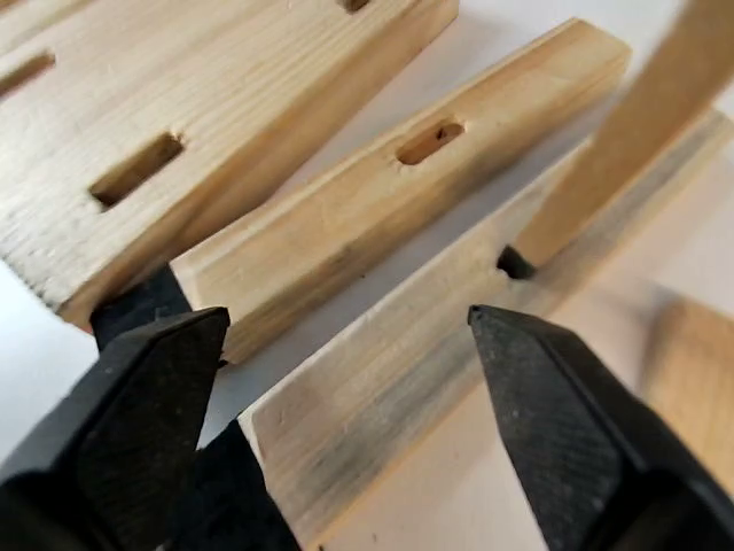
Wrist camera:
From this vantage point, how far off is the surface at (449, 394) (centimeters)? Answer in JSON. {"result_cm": 10.4}
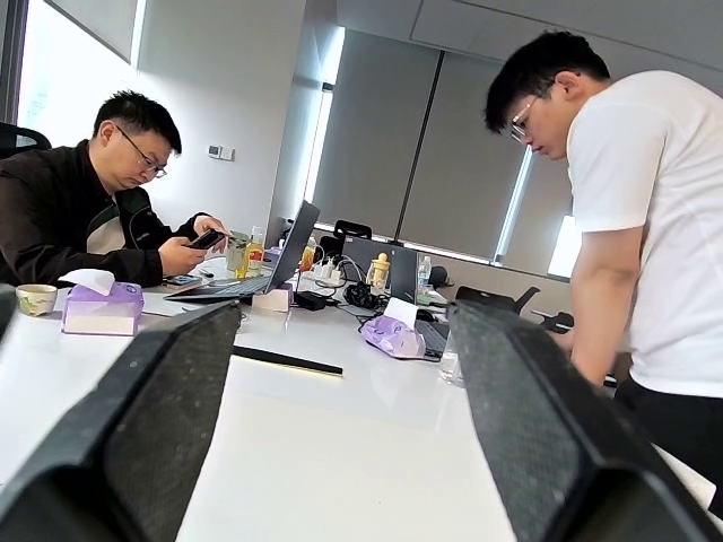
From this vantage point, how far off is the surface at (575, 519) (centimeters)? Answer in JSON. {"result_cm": 5.4}
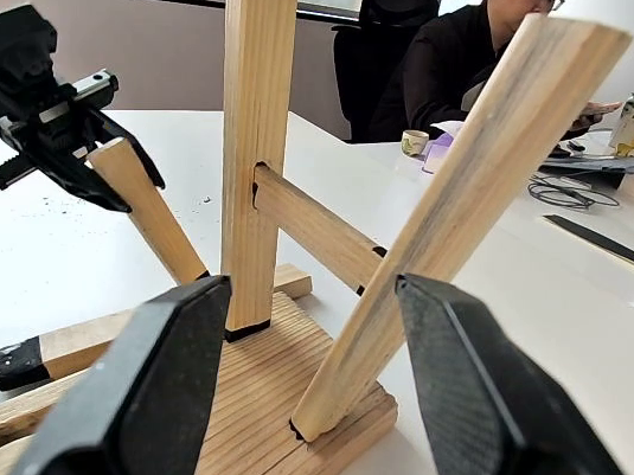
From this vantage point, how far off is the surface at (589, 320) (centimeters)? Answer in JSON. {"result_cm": 35.8}
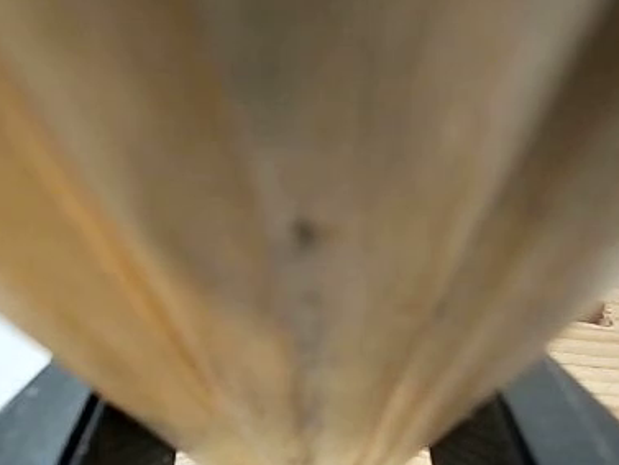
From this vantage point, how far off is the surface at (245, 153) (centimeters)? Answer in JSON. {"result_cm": 3.9}
